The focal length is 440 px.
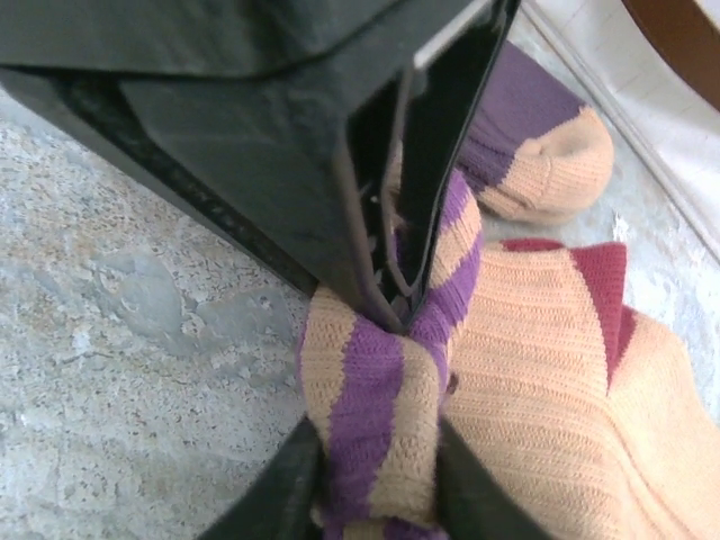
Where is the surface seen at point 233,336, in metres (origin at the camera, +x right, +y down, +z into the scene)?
(-0.031, 0.016, 0.106)

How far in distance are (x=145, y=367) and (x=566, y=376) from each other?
0.330 ft

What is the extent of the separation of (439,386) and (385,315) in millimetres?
19

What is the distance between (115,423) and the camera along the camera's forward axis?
0.089 m

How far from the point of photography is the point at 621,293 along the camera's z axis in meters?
0.124

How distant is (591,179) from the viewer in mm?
149

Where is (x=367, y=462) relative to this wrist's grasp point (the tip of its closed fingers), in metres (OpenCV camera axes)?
(-0.002, -0.004, -0.024)

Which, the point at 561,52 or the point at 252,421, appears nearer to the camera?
the point at 252,421

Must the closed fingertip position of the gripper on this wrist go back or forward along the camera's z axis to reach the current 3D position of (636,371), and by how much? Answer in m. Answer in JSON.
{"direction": "forward", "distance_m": 0.029}

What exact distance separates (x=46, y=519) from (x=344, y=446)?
5.7 centimetres

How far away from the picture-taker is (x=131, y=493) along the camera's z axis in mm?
86

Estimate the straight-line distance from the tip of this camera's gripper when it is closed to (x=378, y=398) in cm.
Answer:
2.1

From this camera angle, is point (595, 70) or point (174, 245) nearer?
point (174, 245)

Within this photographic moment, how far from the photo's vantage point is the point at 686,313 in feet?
0.630

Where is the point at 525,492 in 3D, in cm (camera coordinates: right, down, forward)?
(3.4, 4.7, 9.3)

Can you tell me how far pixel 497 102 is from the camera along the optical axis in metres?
0.164

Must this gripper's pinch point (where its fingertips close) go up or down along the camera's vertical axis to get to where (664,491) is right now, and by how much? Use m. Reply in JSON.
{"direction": "down", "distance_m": 0.027}

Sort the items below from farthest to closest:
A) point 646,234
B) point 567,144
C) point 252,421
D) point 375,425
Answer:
point 646,234, point 567,144, point 252,421, point 375,425

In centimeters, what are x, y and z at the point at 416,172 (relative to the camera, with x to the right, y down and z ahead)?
(1.0, -1.9, 8.6)

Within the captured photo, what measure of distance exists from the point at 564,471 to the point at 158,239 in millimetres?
107

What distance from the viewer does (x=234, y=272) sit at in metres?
0.111

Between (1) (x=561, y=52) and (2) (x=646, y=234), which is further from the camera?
(1) (x=561, y=52)

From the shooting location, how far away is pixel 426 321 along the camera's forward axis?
95mm

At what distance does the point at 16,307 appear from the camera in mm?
89

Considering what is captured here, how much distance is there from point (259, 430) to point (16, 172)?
0.080m

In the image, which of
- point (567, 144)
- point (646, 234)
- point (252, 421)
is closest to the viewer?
point (252, 421)
